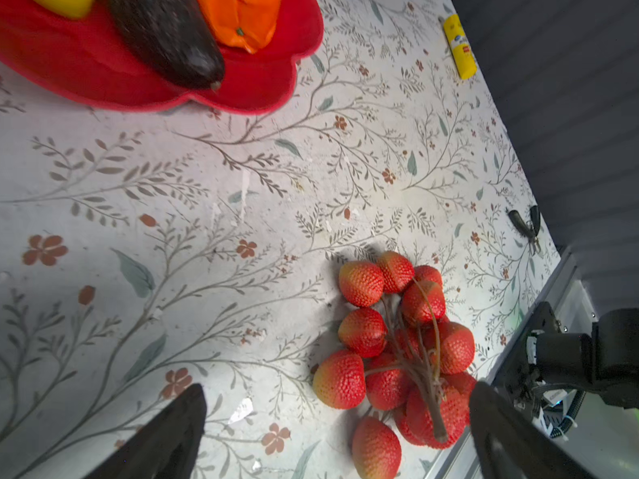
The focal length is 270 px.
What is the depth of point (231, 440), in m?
0.17
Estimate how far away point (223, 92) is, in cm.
18.3
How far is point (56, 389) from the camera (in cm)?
13.3
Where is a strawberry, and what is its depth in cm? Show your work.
Position in the image: (375, 440)
Endpoints: (352, 450), (401, 450)
Size in the image = 401 − 352 = 49 px
Real size ≈ 3.5 cm
Distance from the camera = focal length × real size ÷ size in the image = 270 × 3.5 ÷ 49 = 19.3 cm
